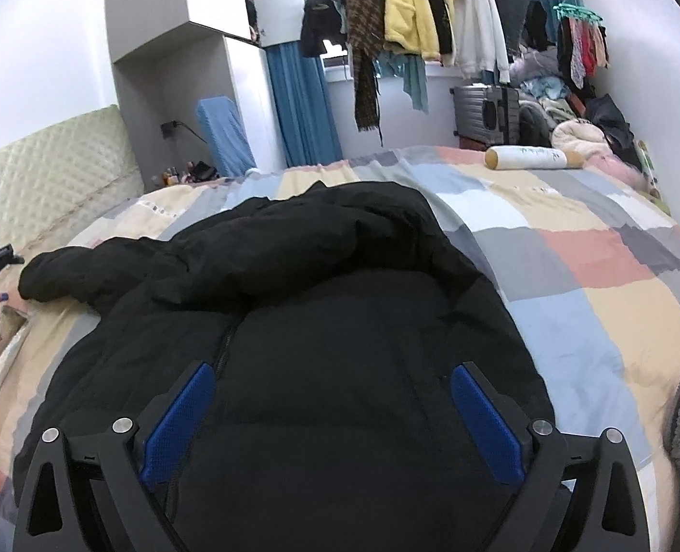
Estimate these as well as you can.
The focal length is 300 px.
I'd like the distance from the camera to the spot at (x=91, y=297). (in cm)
about 37.5 centimeters
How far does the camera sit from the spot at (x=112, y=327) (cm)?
about 31.9 centimeters
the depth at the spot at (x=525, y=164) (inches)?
about 27.5 inches
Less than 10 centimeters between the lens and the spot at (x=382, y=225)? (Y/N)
N
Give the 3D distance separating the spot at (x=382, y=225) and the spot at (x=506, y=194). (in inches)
about 16.7 inches
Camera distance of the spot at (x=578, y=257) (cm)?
about 35.9 centimeters
